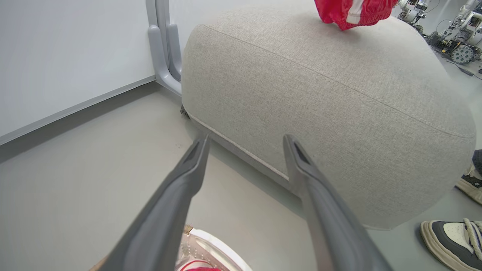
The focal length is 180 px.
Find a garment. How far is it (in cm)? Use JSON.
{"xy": [350, 13], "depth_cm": 28.6}
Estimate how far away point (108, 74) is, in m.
0.507
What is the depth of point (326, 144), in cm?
29.2
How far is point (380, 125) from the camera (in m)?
0.254
